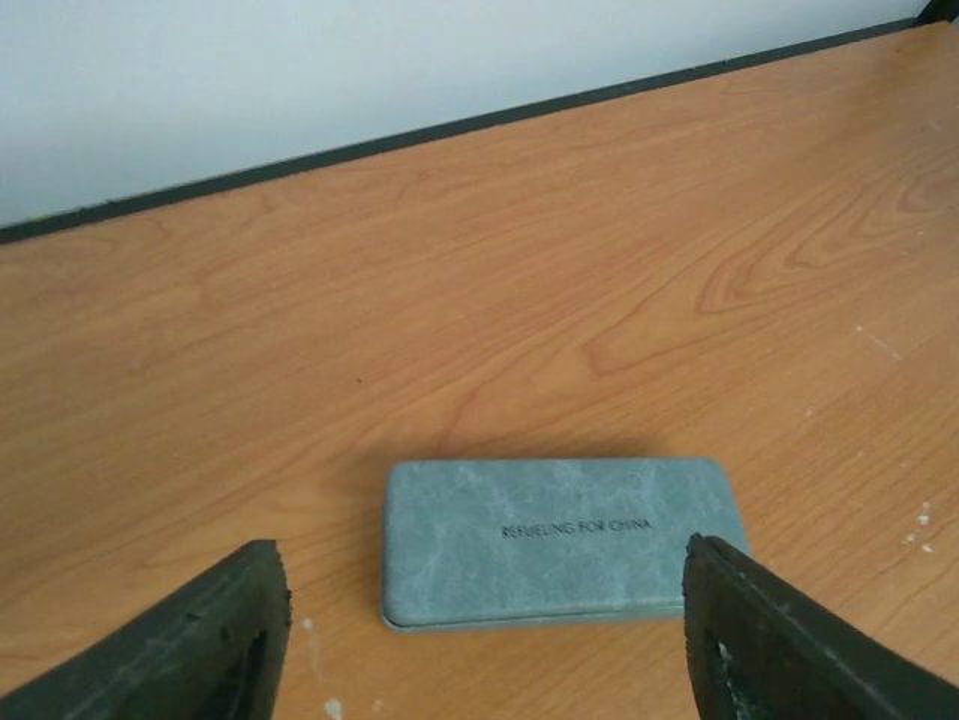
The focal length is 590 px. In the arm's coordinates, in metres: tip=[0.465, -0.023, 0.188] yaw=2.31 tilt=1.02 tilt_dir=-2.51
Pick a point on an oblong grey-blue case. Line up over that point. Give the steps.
Oblong grey-blue case: pixel (495, 543)
Where the gripper would land: (408, 678)
Error right in the image: about 0.030 m
Error up in the image: about 0.047 m
Image right, in the arm's axes = (cos(yaw), sin(yaw)) = (cos(2.31), sin(2.31)) = (-0.674, 0.739)
Image up, in the arm's axes = (-sin(yaw), cos(yaw)) = (-0.739, -0.674)
Move = error right * image right + error up * image up = 0.030 * (-0.674, 0.739) + 0.047 * (-0.739, -0.674) = (-0.055, -0.010) m
Goal = tip + move = (0.465, -0.023) + (-0.055, -0.010) = (0.410, -0.033) m
Distance to move = sqrt((-0.055)^2 + (-0.010)^2) = 0.056 m
Lined up before moving (within 0.02 m)? 0.056 >= 0.02, so no
